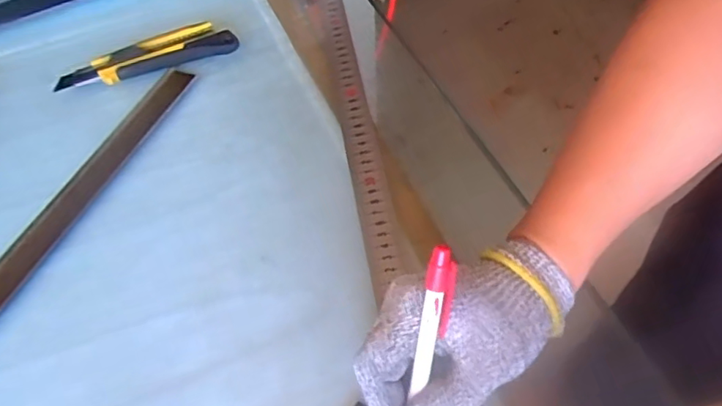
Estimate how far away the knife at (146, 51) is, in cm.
53.1
